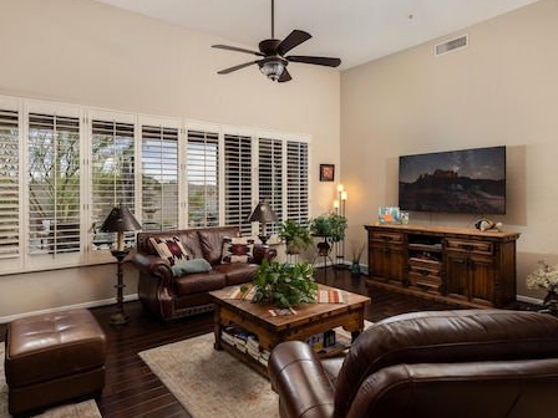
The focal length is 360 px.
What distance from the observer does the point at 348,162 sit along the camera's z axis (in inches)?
276

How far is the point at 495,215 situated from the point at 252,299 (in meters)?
3.75

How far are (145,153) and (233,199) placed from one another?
59.7 inches

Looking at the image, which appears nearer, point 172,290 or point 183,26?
point 172,290

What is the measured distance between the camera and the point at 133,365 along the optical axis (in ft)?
10.1

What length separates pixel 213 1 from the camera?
437cm

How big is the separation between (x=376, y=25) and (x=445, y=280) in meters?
3.67

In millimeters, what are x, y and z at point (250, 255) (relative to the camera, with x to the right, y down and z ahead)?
(-396, 639, 5054)

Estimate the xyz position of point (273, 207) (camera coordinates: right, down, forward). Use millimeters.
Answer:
(-103, -45, 6201)

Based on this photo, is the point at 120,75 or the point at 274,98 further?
the point at 274,98

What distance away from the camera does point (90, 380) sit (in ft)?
8.21

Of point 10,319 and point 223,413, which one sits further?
point 10,319

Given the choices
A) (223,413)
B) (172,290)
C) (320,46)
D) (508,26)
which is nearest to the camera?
(223,413)

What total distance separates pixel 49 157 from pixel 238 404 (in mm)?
3463

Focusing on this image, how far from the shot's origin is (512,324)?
126 cm

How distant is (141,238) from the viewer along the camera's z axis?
454 centimetres

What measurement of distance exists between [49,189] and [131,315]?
1750 millimetres

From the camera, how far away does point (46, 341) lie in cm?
237

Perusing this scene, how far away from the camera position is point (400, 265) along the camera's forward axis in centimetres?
541

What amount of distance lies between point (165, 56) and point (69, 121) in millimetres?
1608

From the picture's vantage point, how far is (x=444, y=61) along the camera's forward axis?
547 cm

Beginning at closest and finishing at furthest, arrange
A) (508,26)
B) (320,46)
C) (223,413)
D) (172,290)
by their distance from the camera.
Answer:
1. (223,413)
2. (172,290)
3. (508,26)
4. (320,46)

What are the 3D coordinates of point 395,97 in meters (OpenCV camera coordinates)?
(1.98, -1.91, 6.13)
